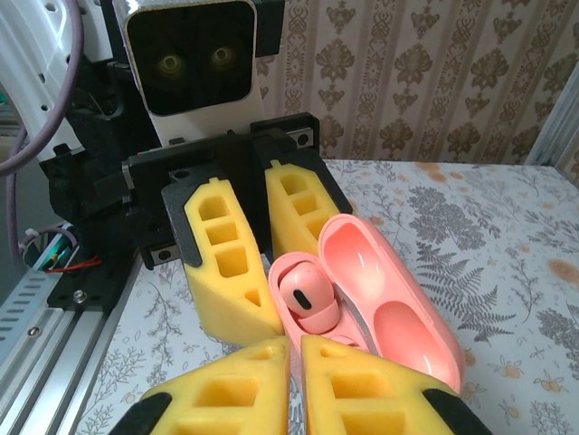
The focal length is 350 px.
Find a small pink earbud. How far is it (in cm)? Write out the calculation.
Position in the image: (306, 289)
Endpoints: (291, 269), (332, 328)
Size in the image = √((332 - 291)² + (328 - 269)²) = 72 px
Actual size ≈ 2.2 cm
Depth = focal length × actual size / size in the image = 350 × 2.2 / 72 = 10.7 cm
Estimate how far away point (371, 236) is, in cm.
10.4
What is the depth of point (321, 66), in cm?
63.2
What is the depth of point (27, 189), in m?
0.543
